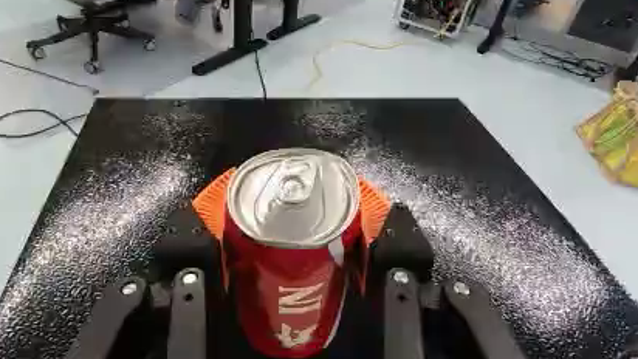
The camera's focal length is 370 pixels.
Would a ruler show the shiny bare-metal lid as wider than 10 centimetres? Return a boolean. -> false
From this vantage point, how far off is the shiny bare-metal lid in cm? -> 15.5 centimetres
